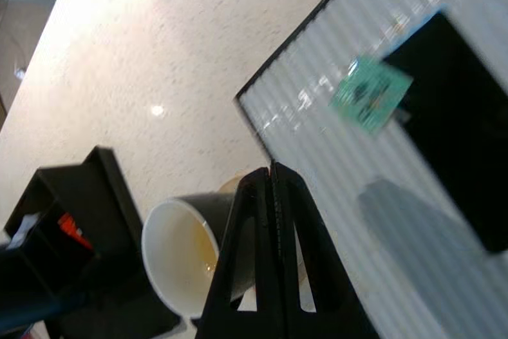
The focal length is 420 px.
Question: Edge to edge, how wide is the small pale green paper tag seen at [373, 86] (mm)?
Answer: Approximately 20 mm.

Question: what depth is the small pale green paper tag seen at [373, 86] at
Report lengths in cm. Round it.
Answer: 14 cm or so.

